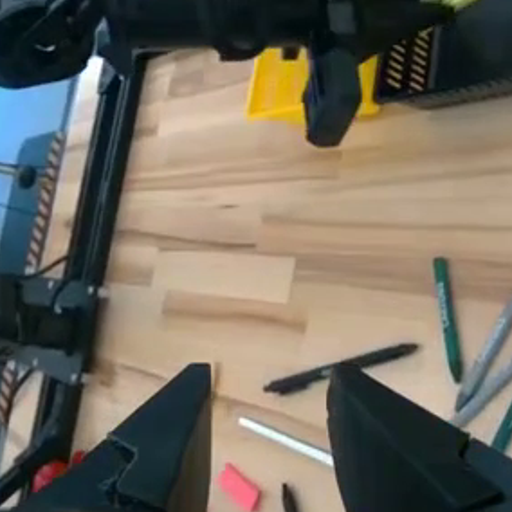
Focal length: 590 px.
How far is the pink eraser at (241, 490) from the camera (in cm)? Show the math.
Physical span ≈ 4.7 cm
Endpoints: (221, 470), (257, 506)
Apparent span = √((257 − 221)² + (506 − 470)²) = 51 px
Depth = focal length × physical span ÷ apparent span = 590 × 4.7 ÷ 51 = 54.4 cm
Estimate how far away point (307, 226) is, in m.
0.517
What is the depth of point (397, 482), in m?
0.076
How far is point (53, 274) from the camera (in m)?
0.823
